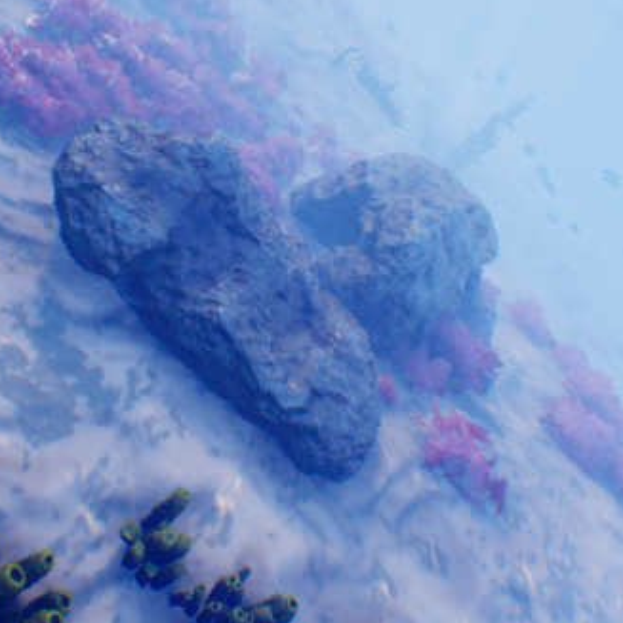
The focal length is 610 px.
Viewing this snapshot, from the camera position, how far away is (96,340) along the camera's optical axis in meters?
6.58

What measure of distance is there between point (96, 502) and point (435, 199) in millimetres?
7517

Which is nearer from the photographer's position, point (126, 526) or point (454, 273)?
point (126, 526)

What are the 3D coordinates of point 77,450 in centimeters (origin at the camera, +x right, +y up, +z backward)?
(-220, -124, -583)

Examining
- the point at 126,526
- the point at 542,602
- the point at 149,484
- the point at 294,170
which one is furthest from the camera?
the point at 294,170

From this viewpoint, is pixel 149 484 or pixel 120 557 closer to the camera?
pixel 120 557

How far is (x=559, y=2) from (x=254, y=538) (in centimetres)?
8370

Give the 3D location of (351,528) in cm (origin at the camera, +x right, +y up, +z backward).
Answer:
(41, -237, -761)

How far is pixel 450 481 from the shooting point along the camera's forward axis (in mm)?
9012

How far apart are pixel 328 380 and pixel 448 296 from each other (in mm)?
4407

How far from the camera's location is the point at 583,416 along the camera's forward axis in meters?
13.3

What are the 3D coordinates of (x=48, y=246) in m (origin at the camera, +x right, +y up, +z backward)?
(-3.08, 0.77, -6.85)

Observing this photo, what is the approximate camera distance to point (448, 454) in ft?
29.6

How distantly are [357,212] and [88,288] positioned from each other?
5.39 m

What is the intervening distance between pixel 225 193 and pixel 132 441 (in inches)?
117

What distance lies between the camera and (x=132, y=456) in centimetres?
618

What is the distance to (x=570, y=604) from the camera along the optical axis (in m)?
9.41

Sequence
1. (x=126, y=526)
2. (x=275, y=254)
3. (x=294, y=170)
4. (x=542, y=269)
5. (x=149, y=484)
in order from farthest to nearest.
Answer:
(x=542, y=269) > (x=294, y=170) > (x=275, y=254) > (x=149, y=484) > (x=126, y=526)

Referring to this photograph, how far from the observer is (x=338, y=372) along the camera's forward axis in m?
7.58

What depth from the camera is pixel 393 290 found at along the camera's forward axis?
384 inches

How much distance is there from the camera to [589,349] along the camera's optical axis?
102 feet

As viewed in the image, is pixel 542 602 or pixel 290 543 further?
pixel 542 602

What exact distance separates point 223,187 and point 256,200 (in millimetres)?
617
